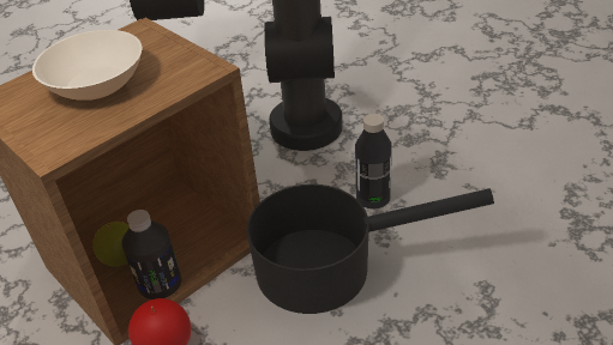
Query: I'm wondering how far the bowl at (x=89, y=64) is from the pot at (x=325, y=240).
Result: 43.1 centimeters
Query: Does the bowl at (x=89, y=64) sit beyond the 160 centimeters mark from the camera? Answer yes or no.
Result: no
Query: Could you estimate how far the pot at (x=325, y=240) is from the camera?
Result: 102.9 centimeters
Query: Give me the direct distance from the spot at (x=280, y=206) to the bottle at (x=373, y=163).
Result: 15.5 centimeters
